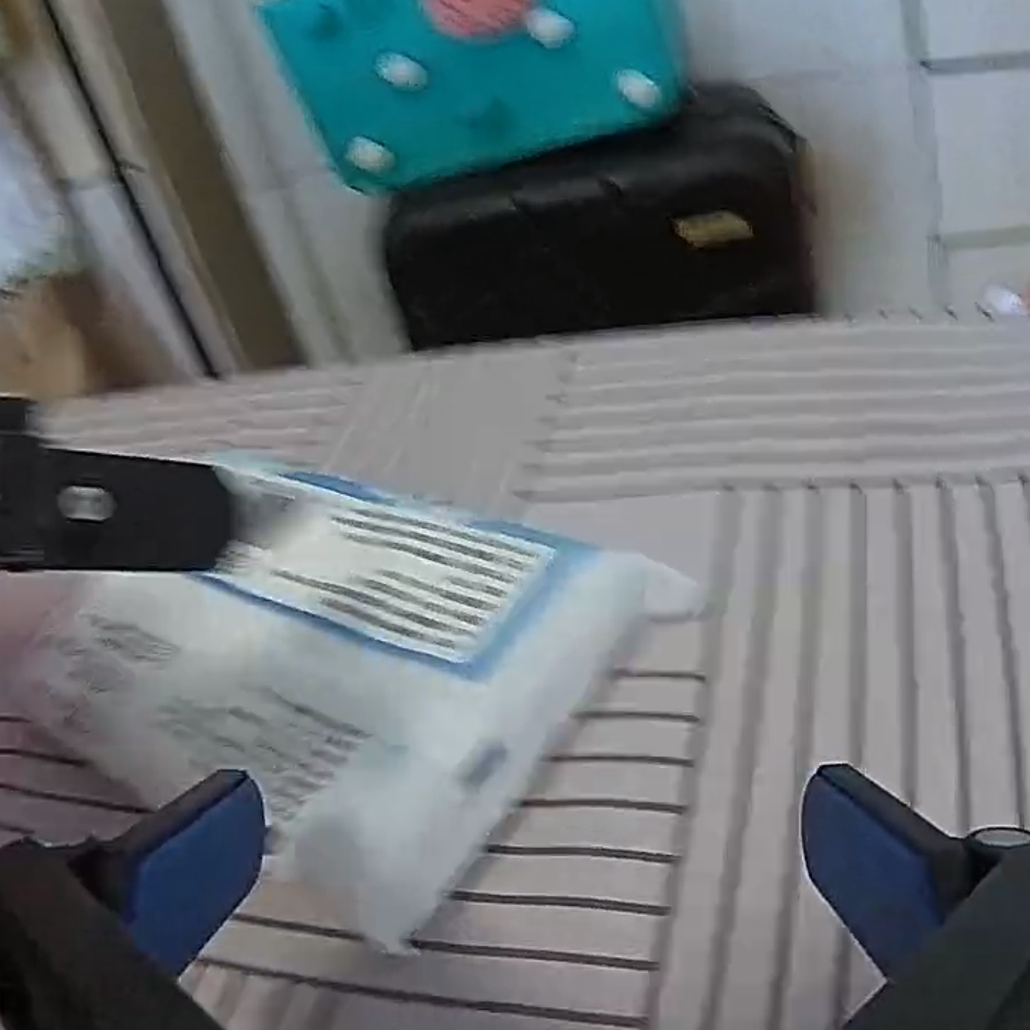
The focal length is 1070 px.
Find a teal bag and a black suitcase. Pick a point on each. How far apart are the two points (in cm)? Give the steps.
Teal bag: at (477, 32), depth ~ 71.2 cm
Black suitcase: at (675, 225), depth ~ 76.8 cm
Offset in the image plane ~ 20.0 cm
Depth offset = 76.8 - 71.2 = 5.6 cm
Straight-line distance = sqrt(offset in the image plane**2 + depth offset**2) = sqrt(20.0**2 + 5.6**2) = 20.8 cm
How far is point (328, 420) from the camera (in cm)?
30.9
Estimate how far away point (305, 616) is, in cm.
20.4
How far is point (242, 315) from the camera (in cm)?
115.6
